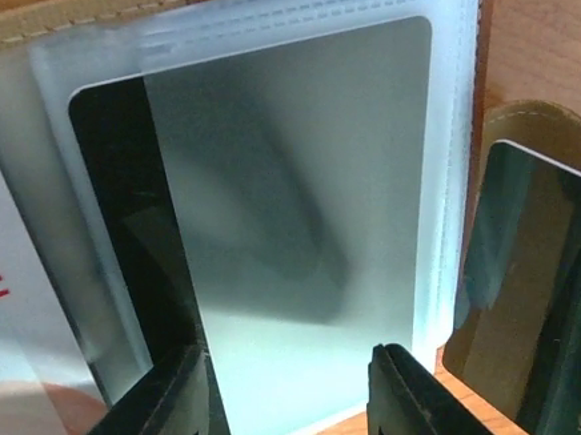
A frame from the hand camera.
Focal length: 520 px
1. Along the viewing direction, how far away is the spot at pixel column 4, row 433 (inches)? Write numbers in words.
three inches
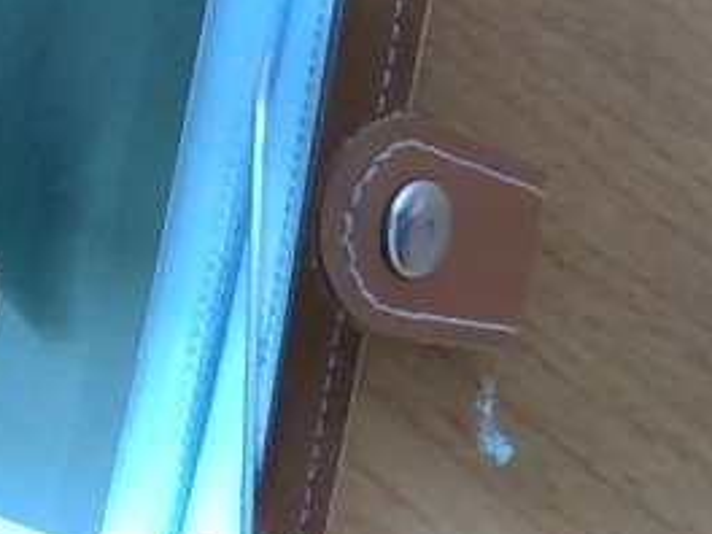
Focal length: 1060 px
2. Along the viewing direction, how far away is the spot at pixel column 637, row 106 (inches)? Write numbers in words.
five inches
